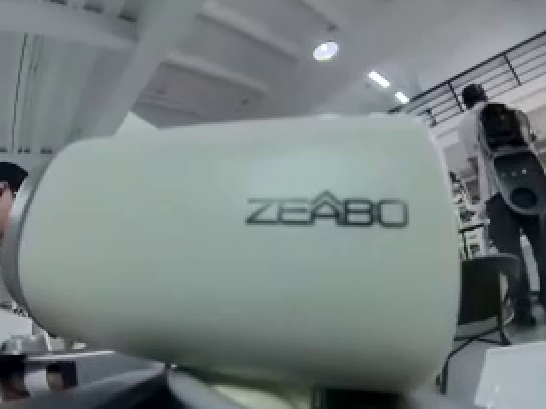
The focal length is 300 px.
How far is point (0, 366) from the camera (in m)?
0.178
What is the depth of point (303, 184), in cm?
6.3
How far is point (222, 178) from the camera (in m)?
0.067
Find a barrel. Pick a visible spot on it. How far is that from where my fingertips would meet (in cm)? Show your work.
Where the fingertips would meet: pixel (237, 364), depth ≈ 10.7 cm
Barrel: pixel (242, 240), depth ≈ 6.3 cm
Ahead = object depth − fingertip depth = 6.3 − 10.7 = -4.4 cm
Right of the fingertips ≈ 0.4 cm
Down from the fingertips ≈ -4.9 cm
Distance = √(ahead² + right² + down²) = √((-4.4)² + 0.4² + (-4.9)²) = 6.6 cm
